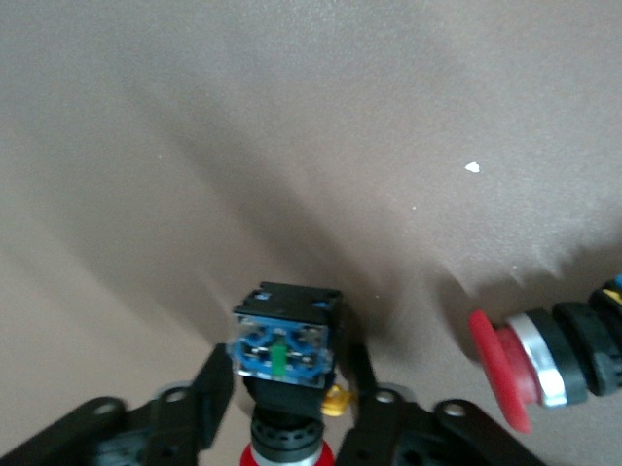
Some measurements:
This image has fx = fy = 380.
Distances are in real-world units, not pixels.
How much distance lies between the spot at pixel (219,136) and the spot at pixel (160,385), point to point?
4.9 inches.
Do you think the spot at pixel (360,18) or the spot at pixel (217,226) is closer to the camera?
The spot at pixel (360,18).
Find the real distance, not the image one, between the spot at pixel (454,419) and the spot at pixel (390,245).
2.3 inches.
